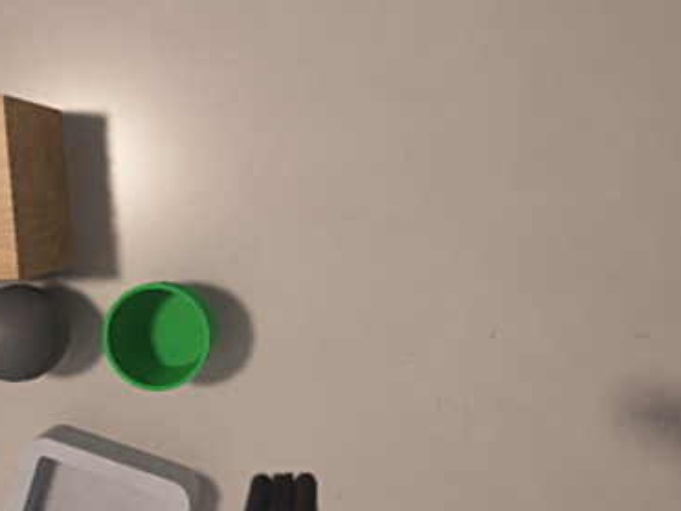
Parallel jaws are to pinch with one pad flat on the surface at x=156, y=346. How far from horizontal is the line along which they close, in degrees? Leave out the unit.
89
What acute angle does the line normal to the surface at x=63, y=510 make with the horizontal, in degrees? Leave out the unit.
90
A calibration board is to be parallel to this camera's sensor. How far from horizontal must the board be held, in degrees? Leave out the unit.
5
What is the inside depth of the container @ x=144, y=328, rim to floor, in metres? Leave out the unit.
0.027
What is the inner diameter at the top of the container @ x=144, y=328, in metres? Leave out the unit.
0.042
